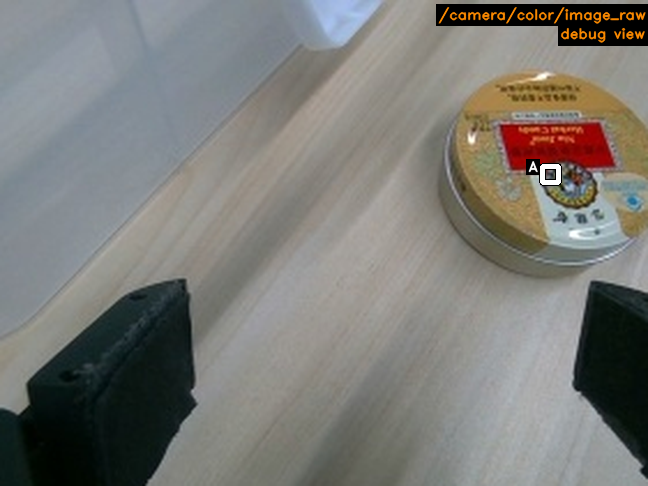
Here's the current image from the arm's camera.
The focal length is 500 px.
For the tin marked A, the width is seven centimetres.
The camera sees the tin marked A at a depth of sixteen centimetres.
